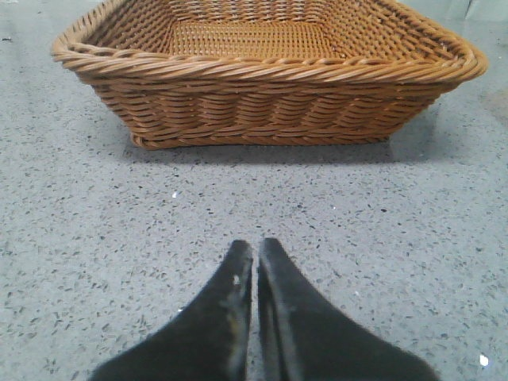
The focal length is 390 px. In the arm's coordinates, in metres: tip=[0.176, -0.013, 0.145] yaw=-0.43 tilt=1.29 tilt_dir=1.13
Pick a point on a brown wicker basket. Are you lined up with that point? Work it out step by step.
Brown wicker basket: pixel (193, 71)
Going straight down, the gripper lands at: (244, 359)
Offset right in the image ~ -0.032 m
Offset up in the image ~ 0.112 m
Image right, in the arm's axes = (cos(yaw), sin(yaw)) = (cos(-0.43), sin(-0.43)) = (0.909, -0.417)
Image up, in the arm's axes = (-sin(yaw), cos(yaw)) = (0.417, 0.909)
Move = offset right * image right + offset up * image up = -0.032 * (0.909, -0.417) + 0.112 * (0.417, 0.909) = (0.018, 0.115) m
Target = tip + move = (0.176, -0.013) + (0.018, 0.115) = (0.194, 0.102) m
Length of the move = sqrt(0.018**2 + 0.115**2) = 0.116 m
Lined up (within 0.02 m)? 0.116 >= 0.02, so no
